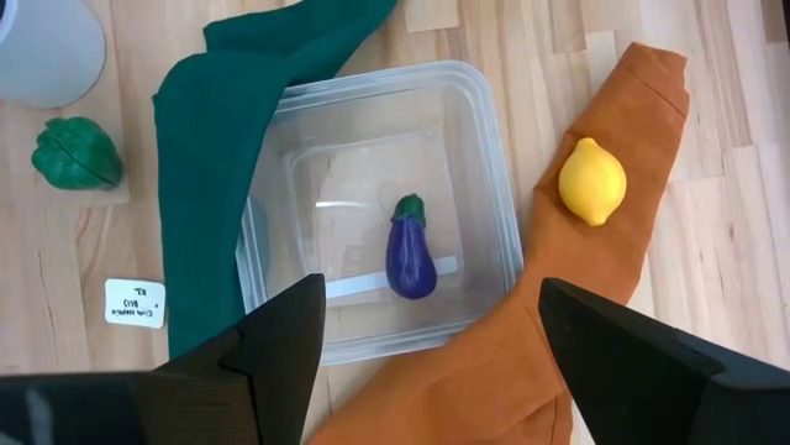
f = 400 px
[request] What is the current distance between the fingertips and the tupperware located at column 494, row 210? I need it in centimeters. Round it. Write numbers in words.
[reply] sixteen centimetres
